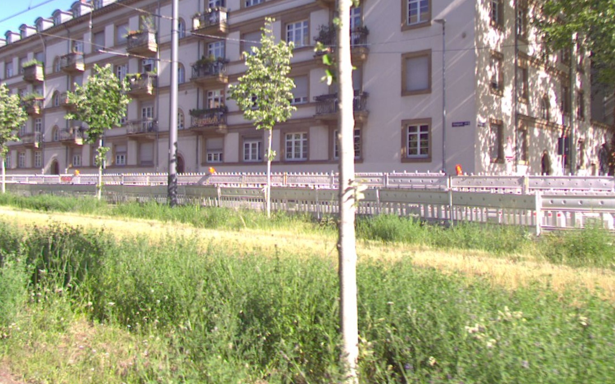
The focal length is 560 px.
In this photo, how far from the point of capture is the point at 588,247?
406 inches

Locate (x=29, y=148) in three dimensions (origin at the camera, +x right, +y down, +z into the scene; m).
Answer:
(-26.71, -4.03, 52.83)

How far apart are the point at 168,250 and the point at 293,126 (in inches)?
813

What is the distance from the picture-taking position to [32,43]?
5351cm

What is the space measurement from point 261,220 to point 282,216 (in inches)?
33.0

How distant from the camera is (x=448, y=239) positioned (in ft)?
38.6

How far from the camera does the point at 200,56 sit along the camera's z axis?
37295 millimetres

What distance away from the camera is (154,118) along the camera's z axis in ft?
134

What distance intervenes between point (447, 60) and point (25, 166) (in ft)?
149

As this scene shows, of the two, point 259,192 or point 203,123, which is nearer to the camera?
point 259,192

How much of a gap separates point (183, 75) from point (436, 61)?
1934 centimetres

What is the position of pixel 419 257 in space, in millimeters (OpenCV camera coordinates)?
(2051, 1163, 10412)

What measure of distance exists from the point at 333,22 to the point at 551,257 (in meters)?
8.51

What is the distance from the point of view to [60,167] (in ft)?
165

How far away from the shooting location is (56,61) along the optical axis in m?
50.9

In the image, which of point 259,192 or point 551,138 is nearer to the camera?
point 259,192

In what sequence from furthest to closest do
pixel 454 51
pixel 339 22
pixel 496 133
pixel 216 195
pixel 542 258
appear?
pixel 496 133, pixel 454 51, pixel 216 195, pixel 542 258, pixel 339 22

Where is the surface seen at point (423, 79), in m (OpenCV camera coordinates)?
(5.55, -5.23, 26.70)

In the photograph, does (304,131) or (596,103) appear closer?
(304,131)

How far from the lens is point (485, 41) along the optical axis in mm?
25874

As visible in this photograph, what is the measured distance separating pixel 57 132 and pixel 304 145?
1168 inches

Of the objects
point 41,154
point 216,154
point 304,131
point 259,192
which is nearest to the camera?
point 259,192

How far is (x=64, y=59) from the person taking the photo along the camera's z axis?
164 feet
